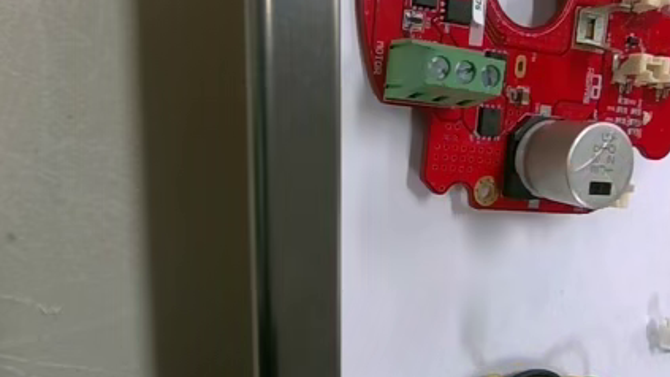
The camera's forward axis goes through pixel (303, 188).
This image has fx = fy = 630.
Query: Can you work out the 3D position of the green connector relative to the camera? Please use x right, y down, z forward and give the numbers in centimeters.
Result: (1.9, -2.1, 10.9)
